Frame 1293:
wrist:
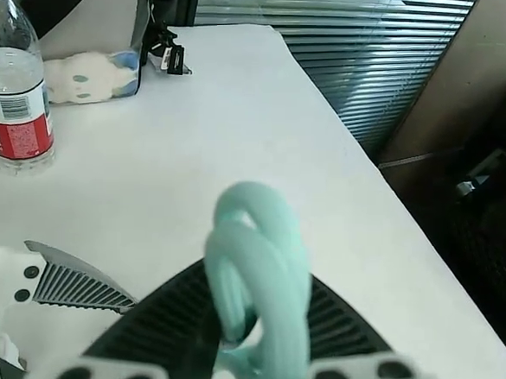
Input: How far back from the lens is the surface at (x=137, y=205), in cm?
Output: 44.8
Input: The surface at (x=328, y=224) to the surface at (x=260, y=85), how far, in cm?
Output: 26.8
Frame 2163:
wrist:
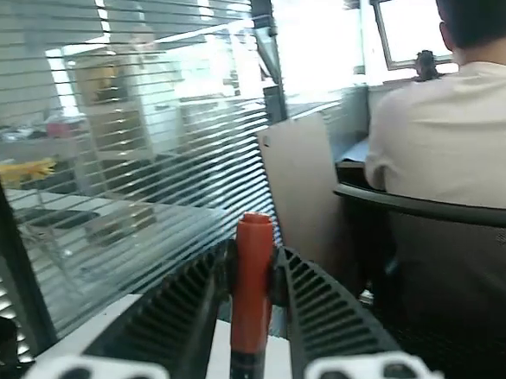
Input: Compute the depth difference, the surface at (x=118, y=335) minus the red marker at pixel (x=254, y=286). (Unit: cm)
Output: -4.2
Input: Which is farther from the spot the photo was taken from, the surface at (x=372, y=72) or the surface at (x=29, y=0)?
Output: surface at (x=372, y=72)
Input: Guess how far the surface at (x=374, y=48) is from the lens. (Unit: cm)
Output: 196.7
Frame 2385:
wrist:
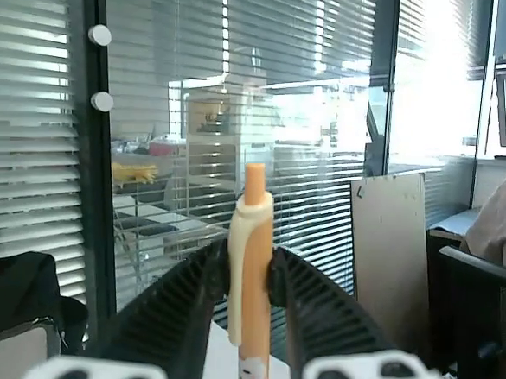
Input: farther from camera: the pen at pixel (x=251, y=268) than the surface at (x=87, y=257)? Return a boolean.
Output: false
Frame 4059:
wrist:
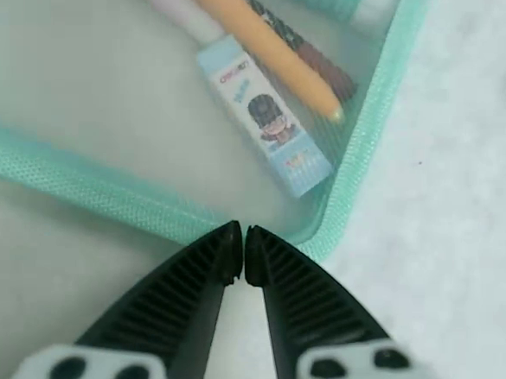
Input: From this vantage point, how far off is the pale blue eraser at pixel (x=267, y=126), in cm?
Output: 14.4
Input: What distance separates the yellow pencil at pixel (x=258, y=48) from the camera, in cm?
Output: 15.2
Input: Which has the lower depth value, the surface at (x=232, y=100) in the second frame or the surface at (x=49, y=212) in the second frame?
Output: surface at (x=49, y=212) in the second frame
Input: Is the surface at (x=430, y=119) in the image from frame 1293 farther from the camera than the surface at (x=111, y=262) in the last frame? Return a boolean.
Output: true
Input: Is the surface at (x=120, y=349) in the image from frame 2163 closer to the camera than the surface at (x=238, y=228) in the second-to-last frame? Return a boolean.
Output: true
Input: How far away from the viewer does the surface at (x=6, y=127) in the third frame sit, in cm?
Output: 56.6
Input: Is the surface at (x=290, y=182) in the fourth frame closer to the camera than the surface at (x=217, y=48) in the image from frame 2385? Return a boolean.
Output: true
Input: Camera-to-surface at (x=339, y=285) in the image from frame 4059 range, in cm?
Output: 10.2
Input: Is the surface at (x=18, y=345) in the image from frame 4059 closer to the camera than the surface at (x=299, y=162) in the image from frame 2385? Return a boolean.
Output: true
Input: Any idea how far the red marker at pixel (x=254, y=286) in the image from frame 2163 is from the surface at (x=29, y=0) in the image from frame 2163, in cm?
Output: 77.1
